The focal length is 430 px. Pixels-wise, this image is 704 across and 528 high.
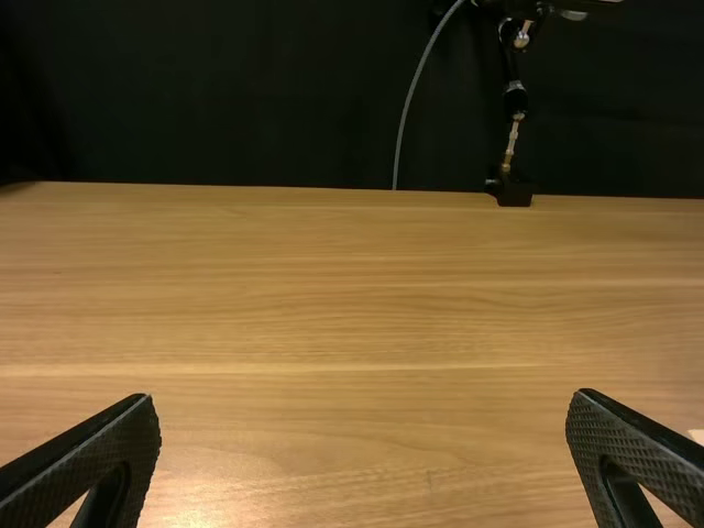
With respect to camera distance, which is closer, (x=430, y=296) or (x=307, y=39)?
(x=430, y=296)

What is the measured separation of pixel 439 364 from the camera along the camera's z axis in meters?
0.318

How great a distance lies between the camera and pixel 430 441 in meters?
0.260

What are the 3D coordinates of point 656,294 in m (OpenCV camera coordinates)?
(0.295, 0.032, 0.419)

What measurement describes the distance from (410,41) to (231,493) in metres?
0.574

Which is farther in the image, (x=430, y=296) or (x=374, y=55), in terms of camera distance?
(x=374, y=55)

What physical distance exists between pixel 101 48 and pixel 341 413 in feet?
1.861

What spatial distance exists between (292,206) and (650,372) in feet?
1.355

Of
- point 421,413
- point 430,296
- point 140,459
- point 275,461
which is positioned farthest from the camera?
point 430,296

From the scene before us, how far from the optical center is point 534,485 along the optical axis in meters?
0.238

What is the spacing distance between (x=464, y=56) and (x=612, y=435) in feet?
2.080

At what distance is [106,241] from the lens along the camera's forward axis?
45.1 centimetres

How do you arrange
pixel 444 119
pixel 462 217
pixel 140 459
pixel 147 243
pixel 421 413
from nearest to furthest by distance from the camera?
pixel 140 459 → pixel 421 413 → pixel 147 243 → pixel 462 217 → pixel 444 119

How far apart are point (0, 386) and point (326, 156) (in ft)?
1.579

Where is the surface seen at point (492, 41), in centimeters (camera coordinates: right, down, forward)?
(19.2, -31.1, 60.1)

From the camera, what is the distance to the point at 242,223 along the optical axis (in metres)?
0.502

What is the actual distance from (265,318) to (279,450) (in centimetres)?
12.5

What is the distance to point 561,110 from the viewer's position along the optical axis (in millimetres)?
660

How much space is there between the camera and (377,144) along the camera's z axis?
0.649 metres

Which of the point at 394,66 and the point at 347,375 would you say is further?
the point at 394,66

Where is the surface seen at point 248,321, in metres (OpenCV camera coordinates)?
(-0.087, 0.049, 0.350)

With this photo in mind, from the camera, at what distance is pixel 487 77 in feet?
2.039

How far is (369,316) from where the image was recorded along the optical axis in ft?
1.194
